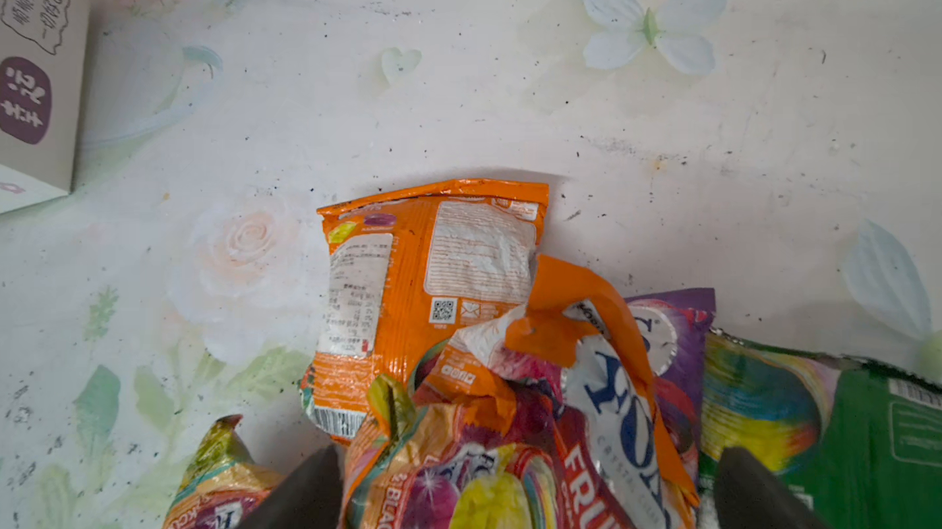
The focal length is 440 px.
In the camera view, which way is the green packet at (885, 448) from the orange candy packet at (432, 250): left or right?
Right.

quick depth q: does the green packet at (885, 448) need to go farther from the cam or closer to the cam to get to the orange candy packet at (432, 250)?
Farther.

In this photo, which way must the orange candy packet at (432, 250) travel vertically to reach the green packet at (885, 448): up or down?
Down.

